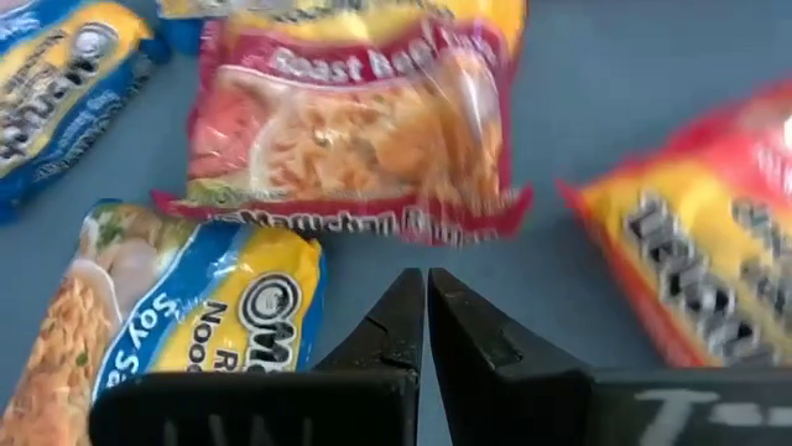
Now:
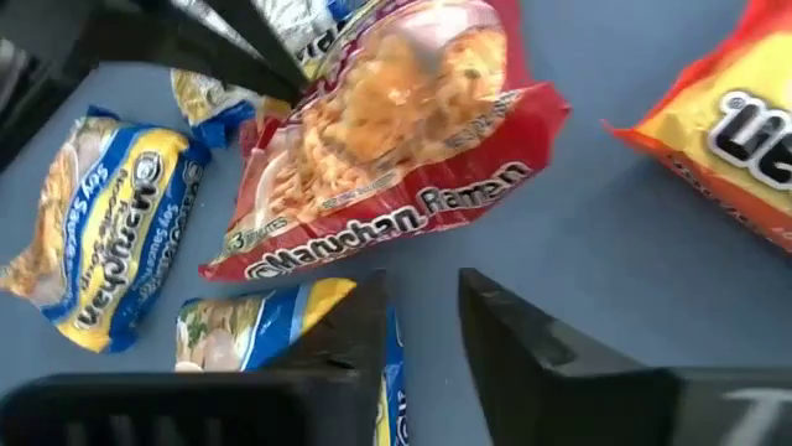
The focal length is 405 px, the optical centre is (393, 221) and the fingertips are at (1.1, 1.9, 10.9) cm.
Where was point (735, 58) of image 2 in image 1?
[661, 168]
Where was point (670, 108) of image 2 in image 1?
[607, 188]
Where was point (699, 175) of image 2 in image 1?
[608, 244]
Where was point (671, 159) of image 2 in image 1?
[594, 225]
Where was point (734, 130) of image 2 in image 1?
[643, 221]
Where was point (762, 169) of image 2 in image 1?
[650, 255]
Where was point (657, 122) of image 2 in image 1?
[596, 194]
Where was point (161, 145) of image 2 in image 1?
[118, 24]
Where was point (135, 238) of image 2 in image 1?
[53, 111]
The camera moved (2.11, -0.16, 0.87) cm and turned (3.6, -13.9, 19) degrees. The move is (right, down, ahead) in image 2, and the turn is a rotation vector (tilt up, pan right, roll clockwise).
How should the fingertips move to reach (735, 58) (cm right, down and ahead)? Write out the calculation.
Same point in image 1: (661, 168)
Lens distortion: small
With the camera's turn undone = (661, 168) rotated by (-3.6, 13.9, -19) degrees = (787, 65)
Shift in x = 787 - 735 = 52 px
Pixels from centre = 787 - 393 = 394 px
Depth = (focal length * move right - pixels from centre * move ahead) / shift = (405 * 2.11 - 394 * 0.87) / 52 = (854.55 - 342.78) / 52 = 511.77 / 52 = 9.8 cm
Right of the camera ≈ 8.5 cm
Down from the camera ≈ -4.0 cm
Offset = (right, down, depth) - fingertips = (8.5, -4.0, 9.8) - (1.1, 1.9, 10.9) = (7.4, -5.9, -1.1) cm
Between the fingers? no
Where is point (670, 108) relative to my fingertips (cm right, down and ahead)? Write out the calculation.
Same point in image 1: (607, 188)
Lens distortion: small
With the camera's turn undone = (607, 188) rotated by (-3.6, 13.9, -19) degrees = (726, 113)
Shift in x = 726 - 670 = 56 px
Pixels from centre = 726 - 393 = 333 px
Depth = (focal length * move right - pixels from centre * move ahead) / shift = (405 * 2.11 - 333 * 0.87) / 56 = (854.55 - 289.71) / 56 = 564.84 / 56 = 10.1 cm
Right of the camera = (x - centre x) * depth / focal length = (670 - 393) * 10.1 / 405 = 6.9 cm
Down from the camera = (y - centre y) * depth / focal length = (108 - 221) * 10.1 / 405 = -2.8 cm
Offset = (right, down, depth) - fingertips = (6.9, -2.8, 10.1) - (1.1, 1.9, 10.9) = (5.8, -4.7, -0.8) cm
Between the fingers? no
